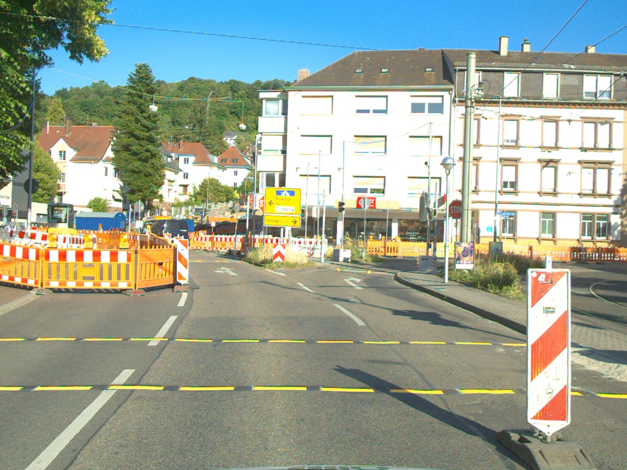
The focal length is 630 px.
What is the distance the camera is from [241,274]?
22.2m

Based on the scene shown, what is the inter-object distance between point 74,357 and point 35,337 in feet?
5.11

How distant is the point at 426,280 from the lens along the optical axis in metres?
19.8

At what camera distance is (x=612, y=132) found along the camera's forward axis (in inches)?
1890

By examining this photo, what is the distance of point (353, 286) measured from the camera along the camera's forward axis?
18583mm

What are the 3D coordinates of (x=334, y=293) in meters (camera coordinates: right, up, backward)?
(0.53, -1.43, -16.22)

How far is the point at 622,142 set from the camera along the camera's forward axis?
157 feet

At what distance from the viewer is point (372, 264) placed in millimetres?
30128

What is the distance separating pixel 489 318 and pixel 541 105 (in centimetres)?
4002

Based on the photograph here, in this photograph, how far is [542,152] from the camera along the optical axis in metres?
48.0

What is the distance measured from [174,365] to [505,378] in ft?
12.0

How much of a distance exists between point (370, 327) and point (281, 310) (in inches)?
88.5

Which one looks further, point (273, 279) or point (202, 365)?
point (273, 279)

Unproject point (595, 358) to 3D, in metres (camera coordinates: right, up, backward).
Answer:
(3.54, -1.49, -8.03)

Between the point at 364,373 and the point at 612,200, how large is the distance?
4659cm

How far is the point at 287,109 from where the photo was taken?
50470 millimetres

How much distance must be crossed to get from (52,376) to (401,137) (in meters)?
43.9

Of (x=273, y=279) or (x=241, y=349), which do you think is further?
(x=273, y=279)

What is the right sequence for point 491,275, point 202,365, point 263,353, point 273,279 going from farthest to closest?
point 273,279, point 491,275, point 263,353, point 202,365

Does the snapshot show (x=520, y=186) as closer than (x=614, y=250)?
No

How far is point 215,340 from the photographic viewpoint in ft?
28.9

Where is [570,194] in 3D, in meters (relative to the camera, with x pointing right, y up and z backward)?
(19.38, 2.93, -47.99)

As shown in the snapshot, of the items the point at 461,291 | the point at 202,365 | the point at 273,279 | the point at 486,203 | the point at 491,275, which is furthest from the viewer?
the point at 486,203
